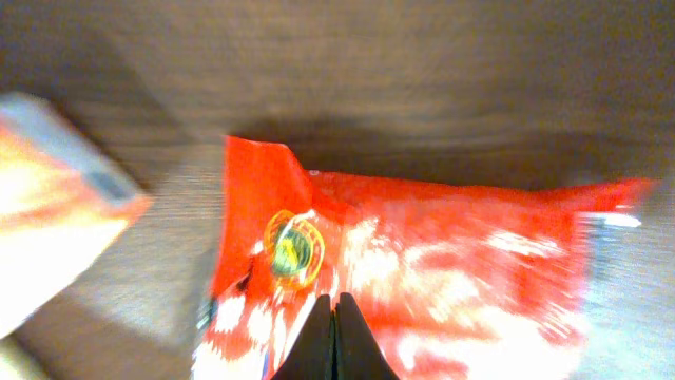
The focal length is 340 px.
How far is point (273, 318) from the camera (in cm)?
13.7
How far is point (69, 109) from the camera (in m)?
0.110
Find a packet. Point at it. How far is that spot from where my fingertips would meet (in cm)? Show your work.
Where the fingertips would meet: pixel (334, 312), depth ≈ 9.5 cm
Packet: pixel (456, 260), depth ≈ 13.3 cm
Ahead = object depth − fingertip depth = 13.3 − 9.5 = 3.8 cm
Right of the fingertips ≈ 4.7 cm
Down from the fingertips ≈ -0.7 cm
Straight-line distance = √(ahead² + right² + down²) = √(3.8² + 4.7² + (-0.7)²) = 6.1 cm
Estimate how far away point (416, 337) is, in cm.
14.3
